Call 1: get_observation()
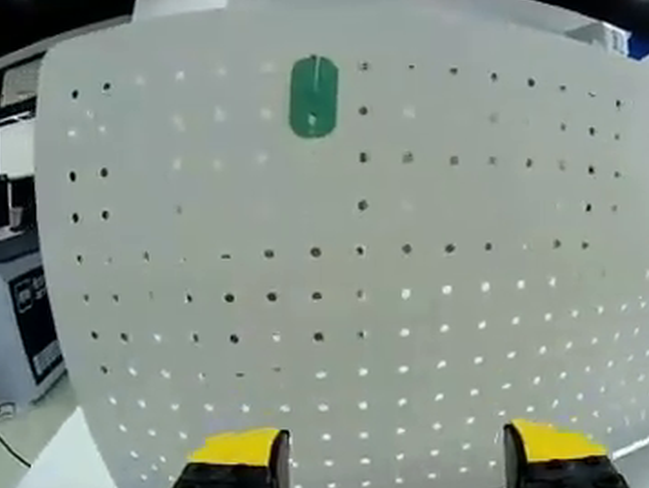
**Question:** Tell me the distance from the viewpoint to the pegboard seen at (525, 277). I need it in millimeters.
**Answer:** About 221 mm.

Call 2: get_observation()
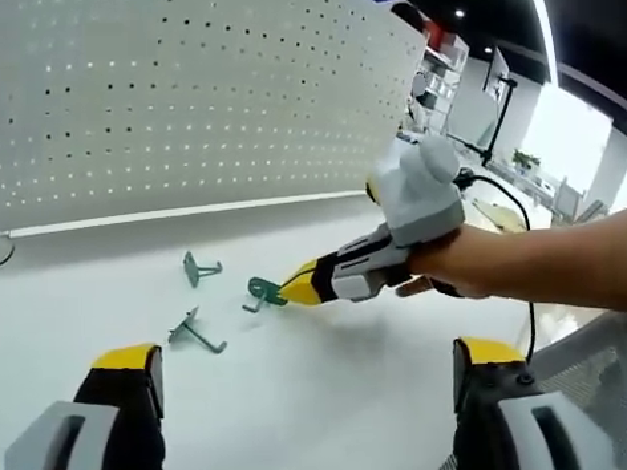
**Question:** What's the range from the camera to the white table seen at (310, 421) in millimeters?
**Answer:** About 192 mm.

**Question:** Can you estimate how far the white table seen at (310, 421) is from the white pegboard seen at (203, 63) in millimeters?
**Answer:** About 376 mm.

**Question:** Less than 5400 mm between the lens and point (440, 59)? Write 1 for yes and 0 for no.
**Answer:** 1

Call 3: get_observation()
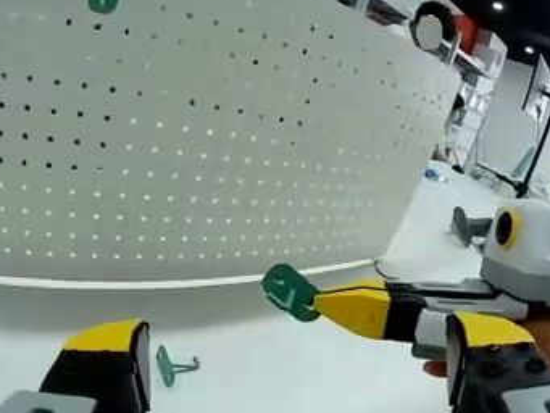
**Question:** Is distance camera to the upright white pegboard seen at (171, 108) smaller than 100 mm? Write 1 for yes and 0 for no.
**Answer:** 0

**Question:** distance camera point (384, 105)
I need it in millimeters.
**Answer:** About 424 mm.

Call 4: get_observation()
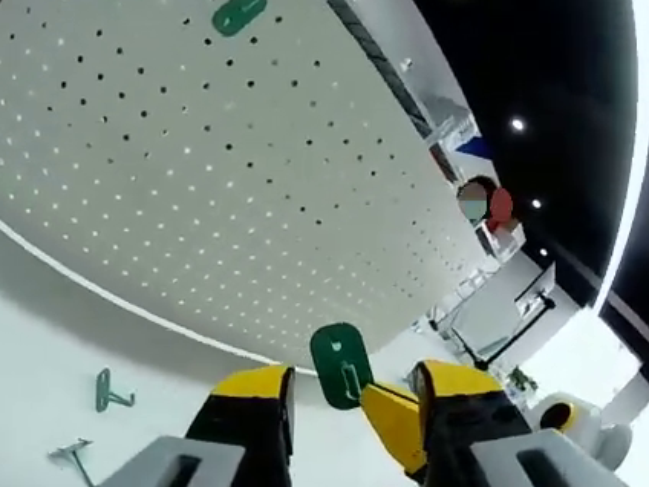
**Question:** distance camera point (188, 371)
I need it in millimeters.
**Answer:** About 345 mm.

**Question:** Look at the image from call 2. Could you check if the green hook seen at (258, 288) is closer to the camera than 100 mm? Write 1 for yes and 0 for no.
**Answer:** 0

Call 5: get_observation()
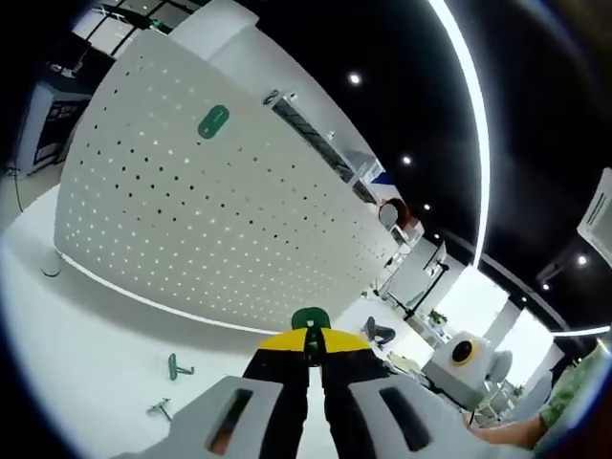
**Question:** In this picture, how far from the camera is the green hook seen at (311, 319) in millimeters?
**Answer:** About 121 mm.

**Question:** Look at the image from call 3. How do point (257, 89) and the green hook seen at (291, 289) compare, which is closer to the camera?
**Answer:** The green hook seen at (291, 289).

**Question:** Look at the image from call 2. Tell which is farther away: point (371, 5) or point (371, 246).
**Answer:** Point (371, 5).

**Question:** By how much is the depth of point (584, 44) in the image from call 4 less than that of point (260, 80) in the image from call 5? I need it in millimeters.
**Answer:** 491 mm.

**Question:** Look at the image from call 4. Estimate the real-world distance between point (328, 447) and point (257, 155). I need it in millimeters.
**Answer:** About 421 mm.

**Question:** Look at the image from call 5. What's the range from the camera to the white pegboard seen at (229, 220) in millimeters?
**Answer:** About 276 mm.

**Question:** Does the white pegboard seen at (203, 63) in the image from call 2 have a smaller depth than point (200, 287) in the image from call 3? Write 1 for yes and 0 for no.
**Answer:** 1

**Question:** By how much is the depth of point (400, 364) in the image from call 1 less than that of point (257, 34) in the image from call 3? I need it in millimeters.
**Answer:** 64 mm.

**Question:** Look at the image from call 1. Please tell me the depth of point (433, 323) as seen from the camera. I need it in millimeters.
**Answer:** About 225 mm.

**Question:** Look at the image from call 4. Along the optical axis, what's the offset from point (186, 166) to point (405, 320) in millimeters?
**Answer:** About 292 mm.

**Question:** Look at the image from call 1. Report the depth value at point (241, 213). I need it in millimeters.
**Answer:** About 211 mm.

